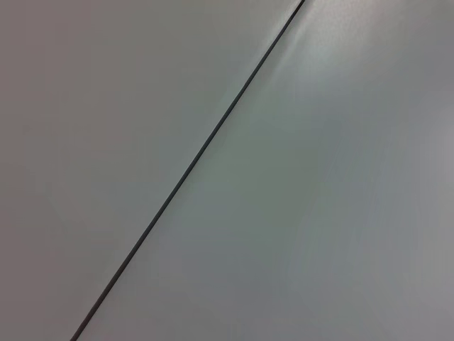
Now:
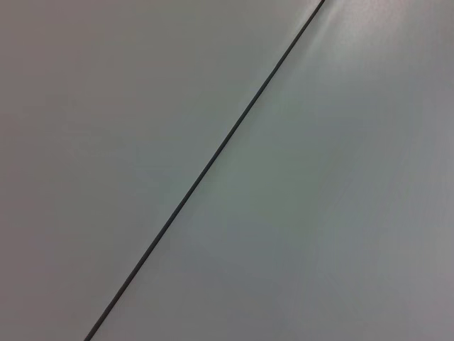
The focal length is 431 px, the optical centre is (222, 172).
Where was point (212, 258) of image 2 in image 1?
[181, 285]
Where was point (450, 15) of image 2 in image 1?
[414, 34]
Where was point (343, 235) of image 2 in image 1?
[315, 256]
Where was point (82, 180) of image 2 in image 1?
[42, 206]
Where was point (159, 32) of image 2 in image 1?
[124, 51]
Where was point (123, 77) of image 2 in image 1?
[86, 97]
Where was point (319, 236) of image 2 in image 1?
[291, 257]
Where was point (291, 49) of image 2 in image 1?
[260, 68]
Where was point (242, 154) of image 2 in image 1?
[211, 175]
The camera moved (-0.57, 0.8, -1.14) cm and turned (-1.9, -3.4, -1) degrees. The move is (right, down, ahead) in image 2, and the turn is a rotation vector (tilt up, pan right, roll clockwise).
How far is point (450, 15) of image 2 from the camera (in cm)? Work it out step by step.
In image 1: (414, 34)
Lens distortion: small
With the camera's turn undone = (414, 34) rotated by (1.9, 3.4, 1) degrees = (451, 17)
Shift in y = 17 - 15 = 2 px, too small to triangulate
Depth by eye: about 68.5 cm
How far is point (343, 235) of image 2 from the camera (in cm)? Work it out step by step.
In image 1: (315, 256)
Lens distortion: small
With the camera's turn undone = (315, 256) rotated by (1.9, 3.4, 1) degrees = (340, 244)
Shift in y = 244 - 235 = 9 px, too small to triangulate
Depth by eye: about 47.7 cm
